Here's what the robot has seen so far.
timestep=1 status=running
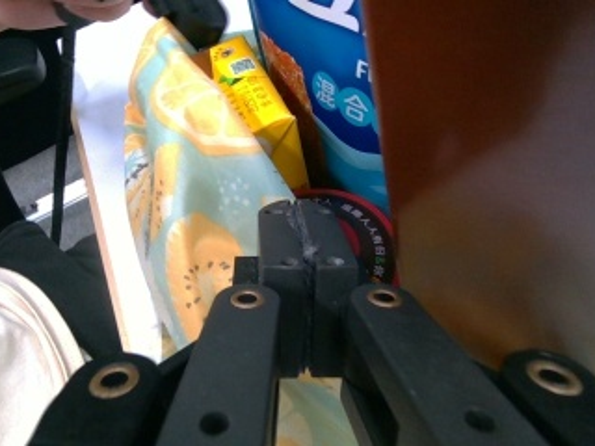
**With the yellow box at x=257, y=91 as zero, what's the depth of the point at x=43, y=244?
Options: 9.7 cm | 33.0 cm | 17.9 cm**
17.9 cm

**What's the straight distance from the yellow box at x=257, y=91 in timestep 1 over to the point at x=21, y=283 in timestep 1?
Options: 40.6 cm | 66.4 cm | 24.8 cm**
24.8 cm

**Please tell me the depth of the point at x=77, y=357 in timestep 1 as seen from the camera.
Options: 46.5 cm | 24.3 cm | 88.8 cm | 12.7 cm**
24.3 cm

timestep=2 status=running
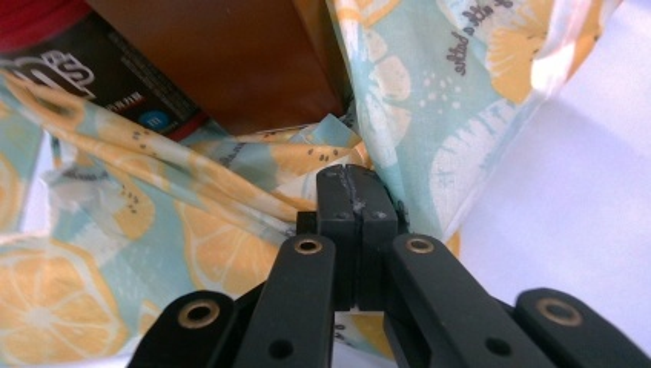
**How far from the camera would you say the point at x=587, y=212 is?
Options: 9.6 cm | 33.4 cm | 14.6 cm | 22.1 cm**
9.6 cm

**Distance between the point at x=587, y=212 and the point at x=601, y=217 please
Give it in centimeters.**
0.3 cm

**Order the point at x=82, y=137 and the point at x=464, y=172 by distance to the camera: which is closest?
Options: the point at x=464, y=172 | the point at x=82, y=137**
the point at x=464, y=172

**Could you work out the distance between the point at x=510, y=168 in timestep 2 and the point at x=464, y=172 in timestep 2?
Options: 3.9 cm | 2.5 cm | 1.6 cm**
3.9 cm

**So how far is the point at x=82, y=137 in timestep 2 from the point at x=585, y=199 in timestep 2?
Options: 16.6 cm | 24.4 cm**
16.6 cm

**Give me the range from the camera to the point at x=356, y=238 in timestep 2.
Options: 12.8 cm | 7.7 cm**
7.7 cm

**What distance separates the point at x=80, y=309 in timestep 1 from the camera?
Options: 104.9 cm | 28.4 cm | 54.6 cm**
28.4 cm

